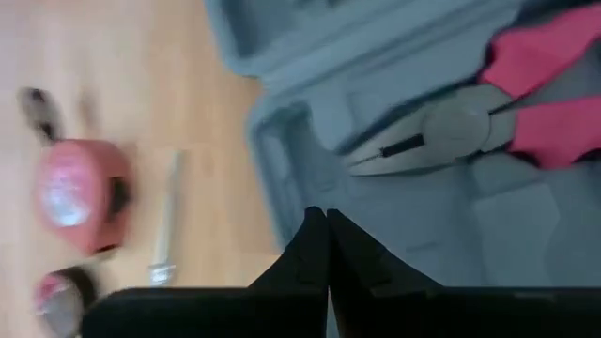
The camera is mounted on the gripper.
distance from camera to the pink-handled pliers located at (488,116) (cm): 9.7
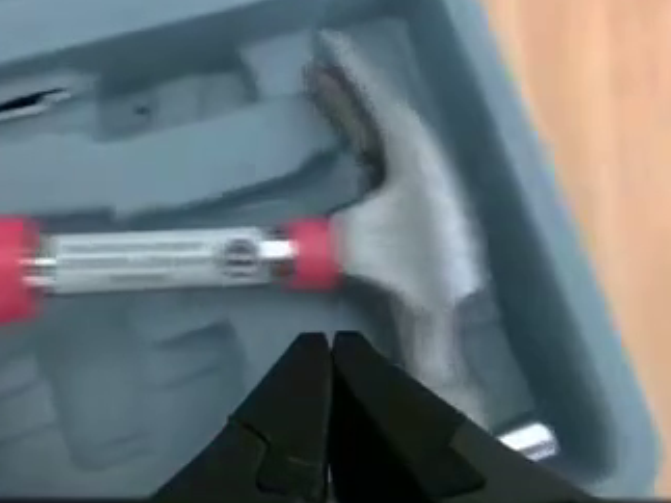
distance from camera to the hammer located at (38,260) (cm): 10.7
